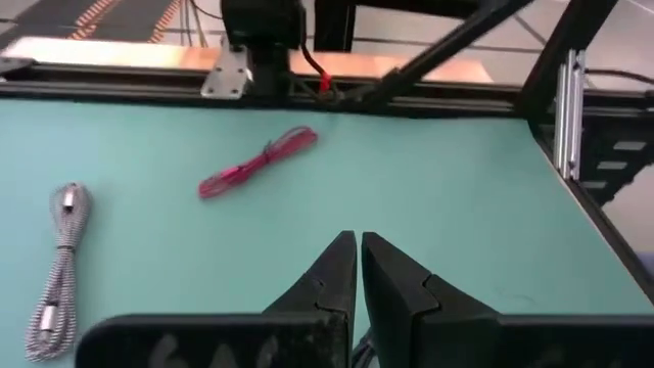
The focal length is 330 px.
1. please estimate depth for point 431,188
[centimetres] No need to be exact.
36 centimetres
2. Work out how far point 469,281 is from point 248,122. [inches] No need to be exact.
12 inches
